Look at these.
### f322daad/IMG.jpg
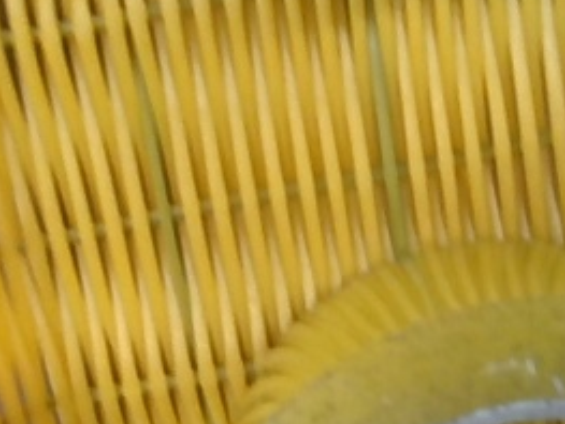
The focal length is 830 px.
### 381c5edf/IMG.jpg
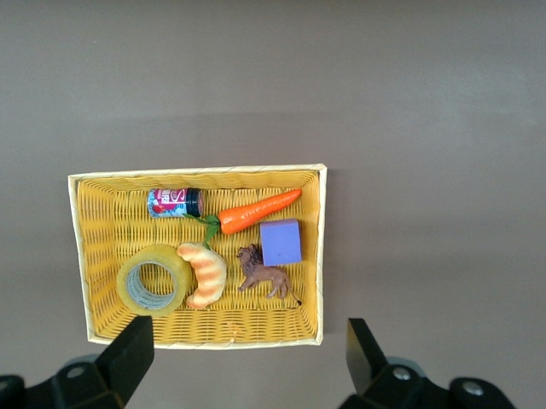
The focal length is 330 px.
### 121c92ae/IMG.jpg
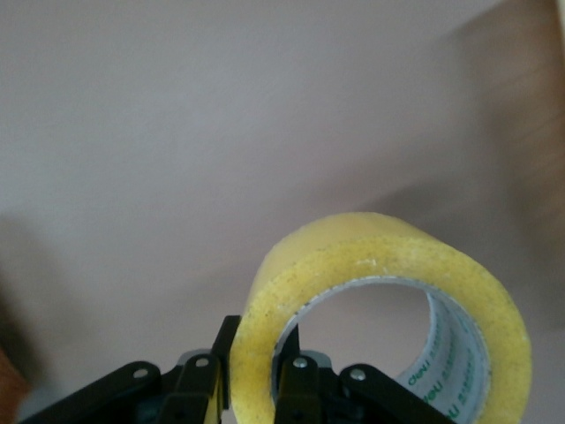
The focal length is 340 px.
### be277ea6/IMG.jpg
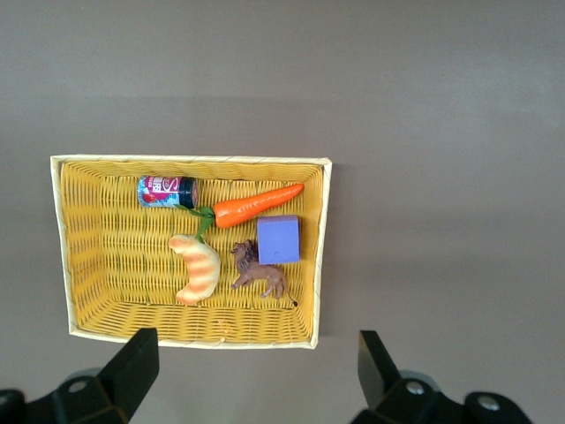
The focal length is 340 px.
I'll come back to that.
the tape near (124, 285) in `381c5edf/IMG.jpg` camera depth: 53.4 centimeters.
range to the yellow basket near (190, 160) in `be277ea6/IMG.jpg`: 47.3 centimeters.
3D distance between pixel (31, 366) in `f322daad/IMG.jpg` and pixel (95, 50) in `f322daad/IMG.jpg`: 6.3 centimeters.
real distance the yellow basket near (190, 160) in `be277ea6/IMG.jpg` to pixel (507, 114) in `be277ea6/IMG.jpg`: 48.6 centimeters.
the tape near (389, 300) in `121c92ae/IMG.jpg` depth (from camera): 33.3 centimeters.
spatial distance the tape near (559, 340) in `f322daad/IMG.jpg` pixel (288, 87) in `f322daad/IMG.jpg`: 7.4 centimeters.
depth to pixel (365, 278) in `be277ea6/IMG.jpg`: 57.5 centimeters.
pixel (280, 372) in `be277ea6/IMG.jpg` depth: 61.1 centimeters.
